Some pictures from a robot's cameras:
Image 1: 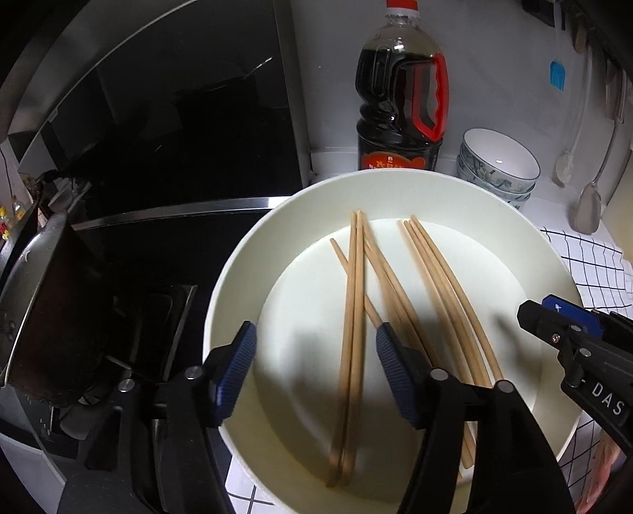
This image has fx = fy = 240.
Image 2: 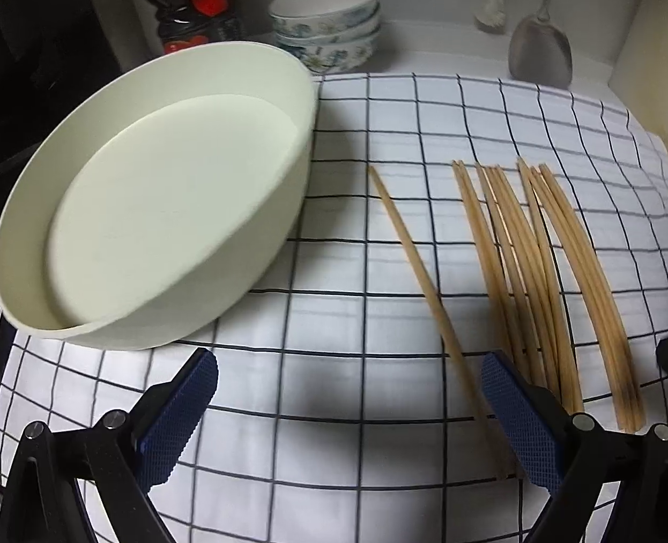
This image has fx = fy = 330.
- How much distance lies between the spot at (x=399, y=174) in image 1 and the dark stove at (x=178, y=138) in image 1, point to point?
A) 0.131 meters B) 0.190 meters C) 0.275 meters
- C) 0.275 meters
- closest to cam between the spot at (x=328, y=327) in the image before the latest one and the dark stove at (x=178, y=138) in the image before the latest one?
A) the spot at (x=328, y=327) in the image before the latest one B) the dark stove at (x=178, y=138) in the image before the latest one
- A) the spot at (x=328, y=327) in the image before the latest one
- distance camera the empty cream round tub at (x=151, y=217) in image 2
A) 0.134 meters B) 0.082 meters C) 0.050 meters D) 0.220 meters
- D) 0.220 meters
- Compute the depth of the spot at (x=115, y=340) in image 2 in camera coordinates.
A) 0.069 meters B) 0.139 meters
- B) 0.139 meters
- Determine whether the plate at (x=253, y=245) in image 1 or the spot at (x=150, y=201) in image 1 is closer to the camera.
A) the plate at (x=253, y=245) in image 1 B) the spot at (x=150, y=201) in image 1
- A) the plate at (x=253, y=245) in image 1
